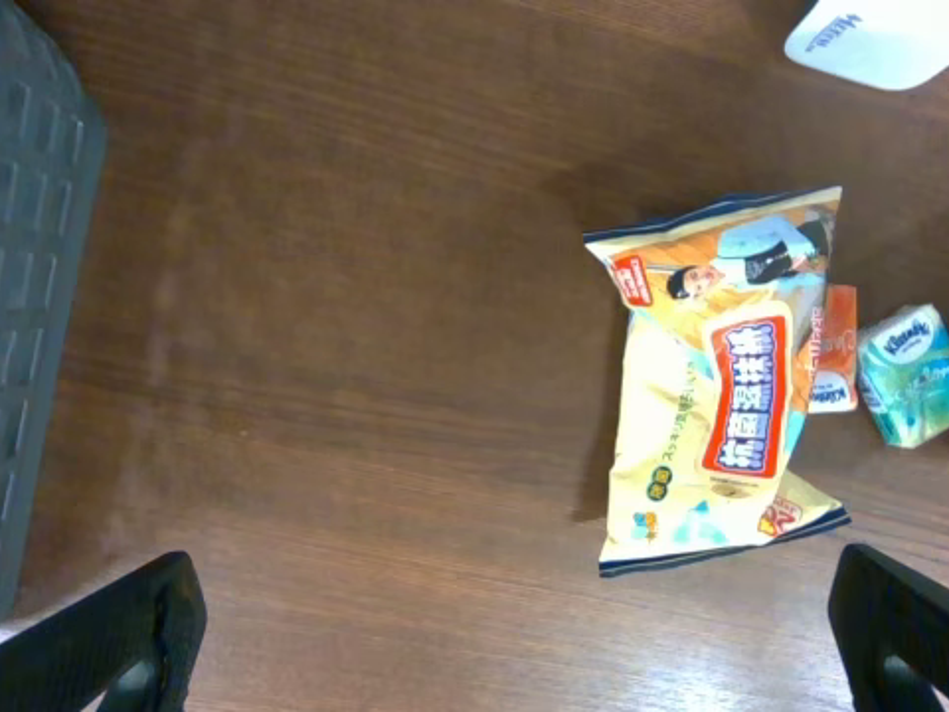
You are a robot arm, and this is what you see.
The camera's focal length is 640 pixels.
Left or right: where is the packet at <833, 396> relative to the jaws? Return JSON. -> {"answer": "right"}
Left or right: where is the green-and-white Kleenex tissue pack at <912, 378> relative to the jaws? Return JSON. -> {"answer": "right"}
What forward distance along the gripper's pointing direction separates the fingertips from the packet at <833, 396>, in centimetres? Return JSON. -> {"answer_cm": 25.7}
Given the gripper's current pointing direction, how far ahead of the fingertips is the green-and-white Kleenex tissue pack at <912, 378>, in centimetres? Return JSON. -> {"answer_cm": 26.6}
